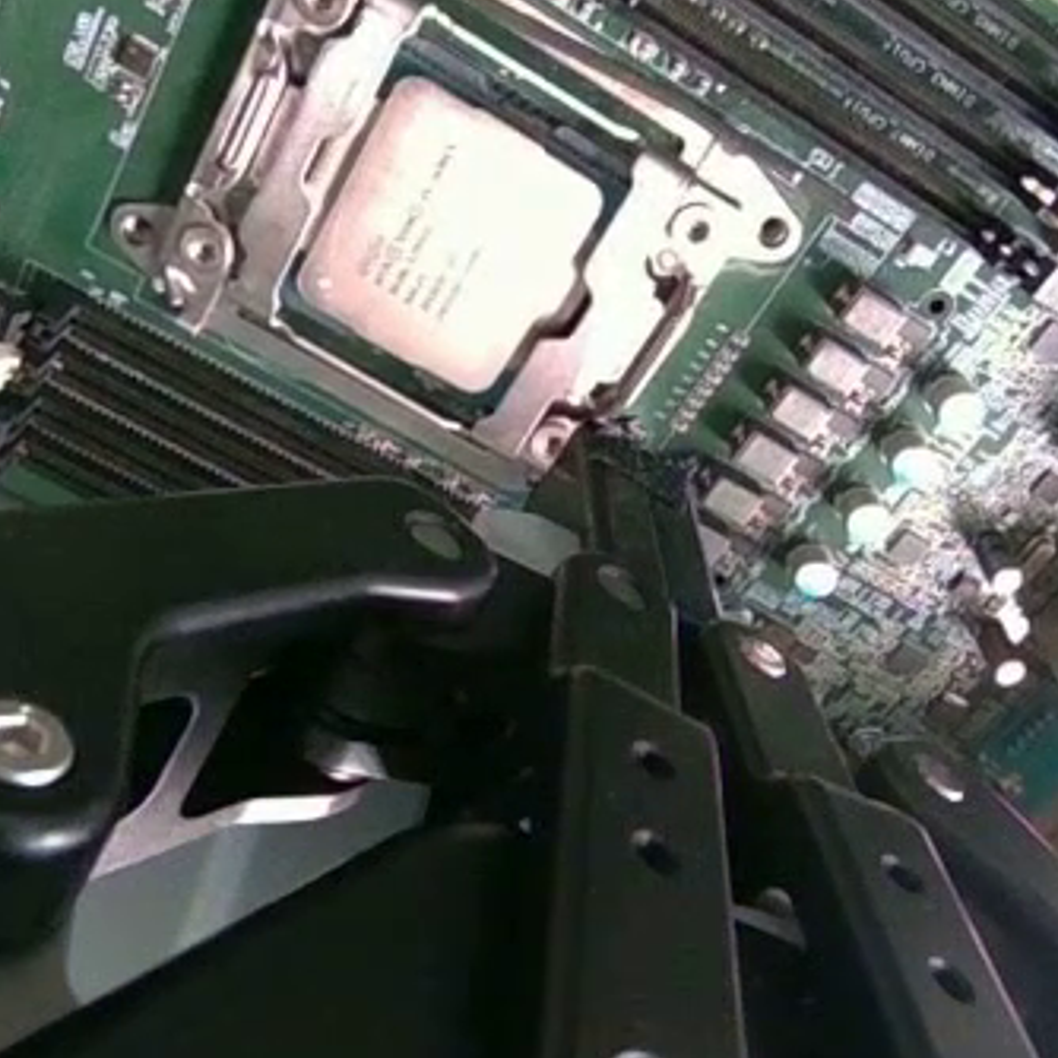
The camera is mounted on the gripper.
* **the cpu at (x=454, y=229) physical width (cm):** 4.1
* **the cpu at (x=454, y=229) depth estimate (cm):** 20.7
